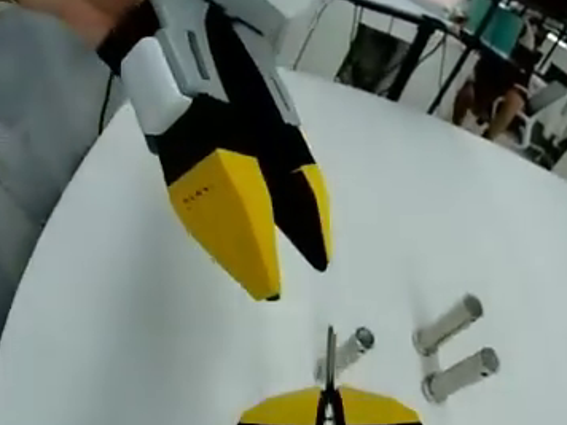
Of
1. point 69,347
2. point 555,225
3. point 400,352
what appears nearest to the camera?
point 69,347

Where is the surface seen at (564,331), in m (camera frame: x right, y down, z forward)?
(0.349, 0.144, 0.291)

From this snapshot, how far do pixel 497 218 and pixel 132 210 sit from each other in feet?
1.48

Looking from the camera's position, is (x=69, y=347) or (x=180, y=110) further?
(x=69, y=347)

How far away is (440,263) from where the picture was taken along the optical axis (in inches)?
12.28

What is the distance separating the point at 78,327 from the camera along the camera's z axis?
0.18 meters

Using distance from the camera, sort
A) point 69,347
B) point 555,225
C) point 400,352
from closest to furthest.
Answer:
point 69,347, point 400,352, point 555,225

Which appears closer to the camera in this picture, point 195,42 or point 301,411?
point 301,411

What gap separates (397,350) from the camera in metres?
0.23

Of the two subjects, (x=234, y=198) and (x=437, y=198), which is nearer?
(x=234, y=198)

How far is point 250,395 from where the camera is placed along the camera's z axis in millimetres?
186

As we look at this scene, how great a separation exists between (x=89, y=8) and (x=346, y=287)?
0.27 meters

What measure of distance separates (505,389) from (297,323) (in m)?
0.20

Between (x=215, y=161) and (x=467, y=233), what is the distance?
0.36 m

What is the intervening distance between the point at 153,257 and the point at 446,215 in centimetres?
32.4

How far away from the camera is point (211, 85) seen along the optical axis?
108 mm

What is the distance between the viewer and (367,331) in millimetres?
168

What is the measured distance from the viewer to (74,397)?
15.1cm

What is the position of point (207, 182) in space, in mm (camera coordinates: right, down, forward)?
(-23, -9, 102)

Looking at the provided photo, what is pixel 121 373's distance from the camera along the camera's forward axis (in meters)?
0.17

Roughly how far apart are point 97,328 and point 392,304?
0.23 m

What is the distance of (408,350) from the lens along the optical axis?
0.23m

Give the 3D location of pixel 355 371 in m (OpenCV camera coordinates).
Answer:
(0.050, 0.111, 0.213)
